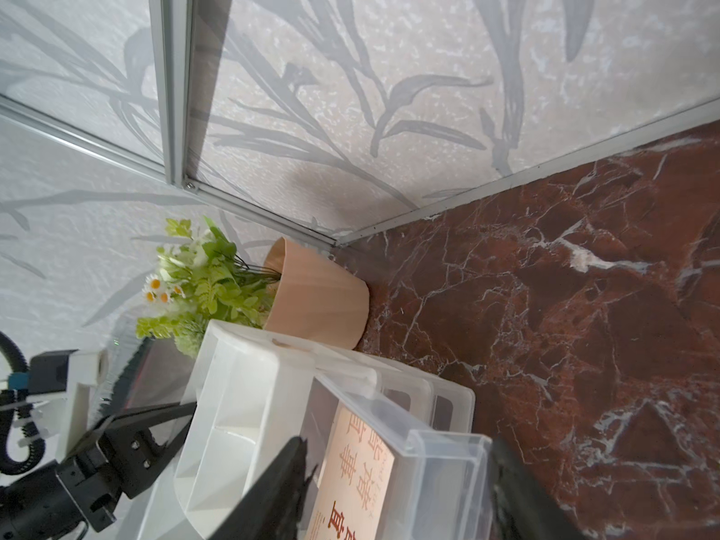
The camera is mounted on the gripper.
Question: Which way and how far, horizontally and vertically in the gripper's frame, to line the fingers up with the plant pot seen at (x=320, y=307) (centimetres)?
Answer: left 13 cm, down 19 cm

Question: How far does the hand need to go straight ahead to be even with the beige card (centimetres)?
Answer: approx. 10 cm

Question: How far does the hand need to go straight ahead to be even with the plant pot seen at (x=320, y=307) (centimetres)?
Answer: approx. 38 cm

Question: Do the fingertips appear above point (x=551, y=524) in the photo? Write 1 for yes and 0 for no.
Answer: 1

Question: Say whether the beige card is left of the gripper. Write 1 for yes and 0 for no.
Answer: 1

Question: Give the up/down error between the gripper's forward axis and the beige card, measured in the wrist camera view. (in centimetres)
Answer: down 15 cm

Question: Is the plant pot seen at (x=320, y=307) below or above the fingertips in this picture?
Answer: above

